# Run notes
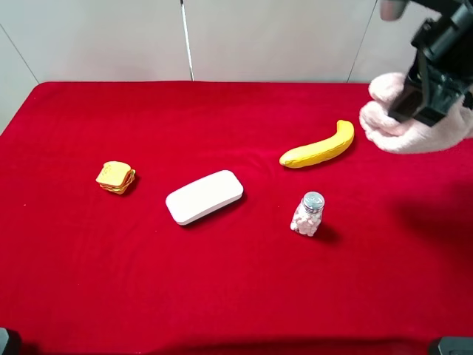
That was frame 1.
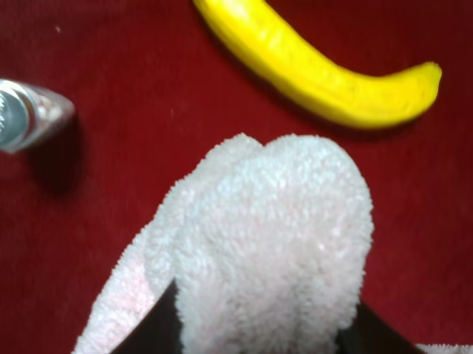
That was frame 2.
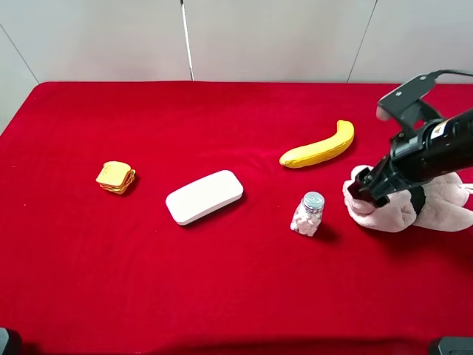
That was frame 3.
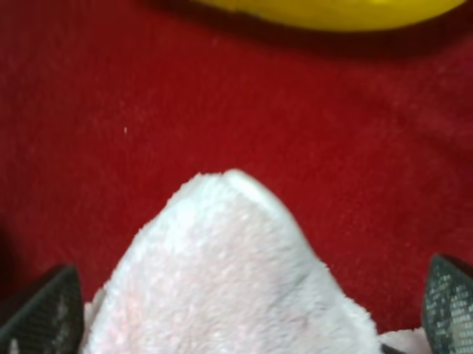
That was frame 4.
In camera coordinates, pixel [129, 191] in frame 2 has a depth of 30.8cm.
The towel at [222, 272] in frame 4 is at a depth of 11.0cm.
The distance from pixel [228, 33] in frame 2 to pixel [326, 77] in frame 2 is 6.7cm.
